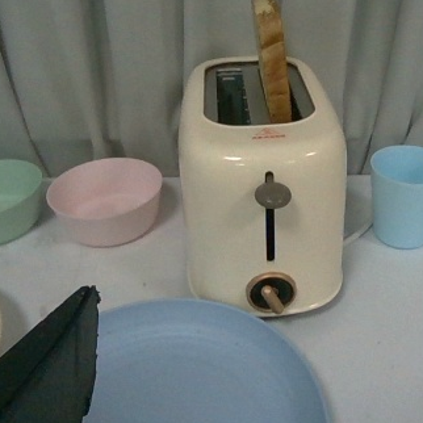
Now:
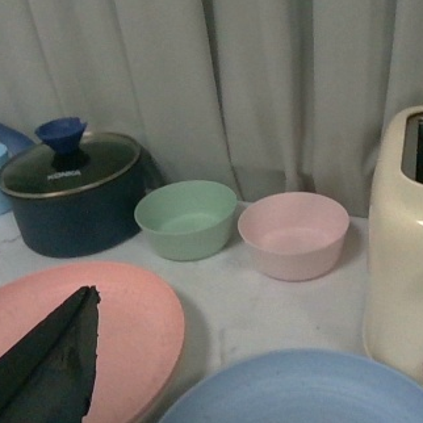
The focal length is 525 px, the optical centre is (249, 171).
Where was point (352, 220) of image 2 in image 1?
[165, 179]
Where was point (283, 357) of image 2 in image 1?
[112, 317]
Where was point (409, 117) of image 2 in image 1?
[206, 69]
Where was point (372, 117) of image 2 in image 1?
[172, 74]
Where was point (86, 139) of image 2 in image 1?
out of view
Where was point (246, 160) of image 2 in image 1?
[47, 133]
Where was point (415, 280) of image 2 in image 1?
[229, 213]
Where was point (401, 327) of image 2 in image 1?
[222, 262]
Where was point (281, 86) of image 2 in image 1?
[75, 48]
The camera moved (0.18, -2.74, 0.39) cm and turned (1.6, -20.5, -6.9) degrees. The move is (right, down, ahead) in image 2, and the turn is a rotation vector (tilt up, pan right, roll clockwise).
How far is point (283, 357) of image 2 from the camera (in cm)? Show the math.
In image 1: (112, 317)
Lens distortion: small
Without the rotation = (112, 317) rotated by (-1.6, 20.5, 6.9) degrees = (285, 322)
Shift in y = 322 - 357 = -35 px
Pixels from centre = 322 - 171 = 151 px
Depth = (focal length * move down - pixels from centre * move ahead) / shift = (525 * (-2.74) - 151 * 0.39) / (-35) = (-1438.5 - 58.89) / (-35) = -1497.39 / (-35) = 42.8 cm
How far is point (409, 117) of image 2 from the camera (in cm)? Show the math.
In image 1: (206, 69)
Lens distortion: small
Without the rotation = (206, 69) rotated by (-1.6, 20.5, 6.9) degrees = (409, 88)
Shift in y = 88 - 117 = -29 px
Pixels from centre = 88 - 171 = -83 px
Depth = (focal length * move down - pixels from centre * move ahead) / shift = (525 * (-2.74) - (-83) * 0.39) / (-29) = (-1438.5 - (-32.37)) / (-29) = -1406.13 / (-29) = 48.5 cm
